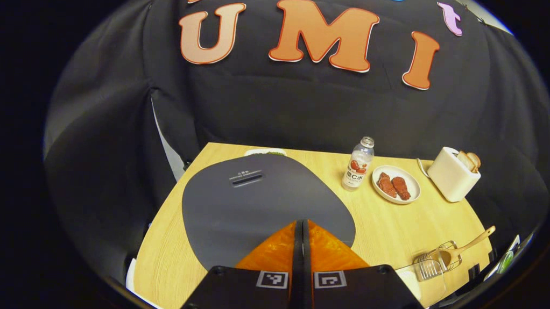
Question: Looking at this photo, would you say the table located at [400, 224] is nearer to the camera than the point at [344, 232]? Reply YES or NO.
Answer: NO

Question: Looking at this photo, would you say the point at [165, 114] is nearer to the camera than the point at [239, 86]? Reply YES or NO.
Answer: NO

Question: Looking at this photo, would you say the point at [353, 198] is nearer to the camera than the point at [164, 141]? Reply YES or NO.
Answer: YES

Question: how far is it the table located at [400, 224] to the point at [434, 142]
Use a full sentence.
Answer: The straight-line distance between the table located at [400, 224] and the point at [434, 142] is 55.3 cm.

